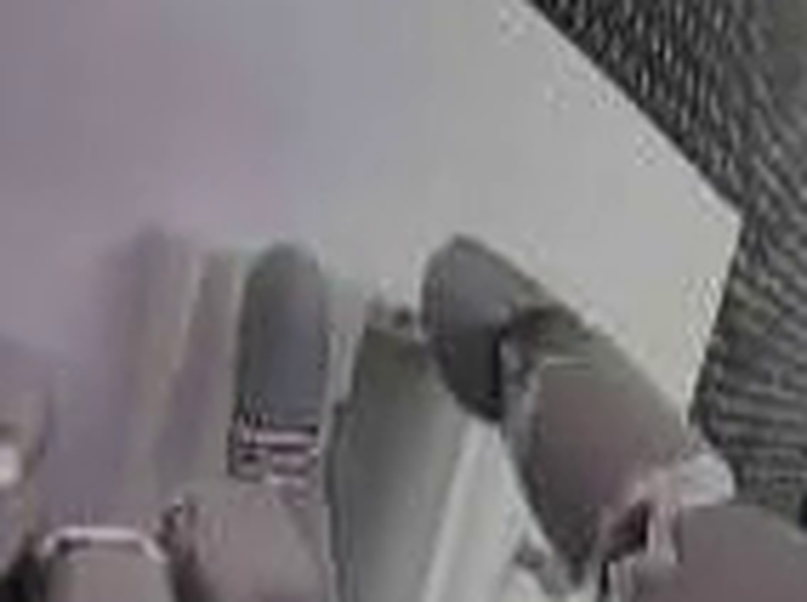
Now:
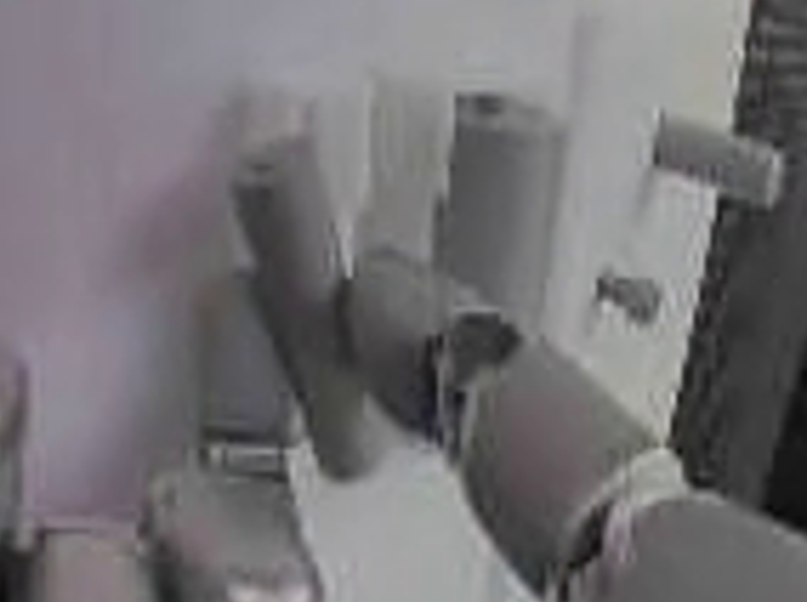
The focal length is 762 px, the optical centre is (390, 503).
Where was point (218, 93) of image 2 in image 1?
[151, 238]
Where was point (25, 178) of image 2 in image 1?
out of view
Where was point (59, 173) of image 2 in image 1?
out of view
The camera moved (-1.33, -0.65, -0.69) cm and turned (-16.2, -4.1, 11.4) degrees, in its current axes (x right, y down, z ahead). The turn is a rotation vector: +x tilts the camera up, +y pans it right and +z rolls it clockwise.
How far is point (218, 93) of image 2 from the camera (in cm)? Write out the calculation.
In image 1: (151, 238)
Lens distortion: too large to triangulate
Estimated depth ≈ 12.0 cm
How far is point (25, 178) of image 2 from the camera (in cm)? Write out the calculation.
In image 1: out of view, so can't triangulate
Estimated depth ≈ 10.1 cm
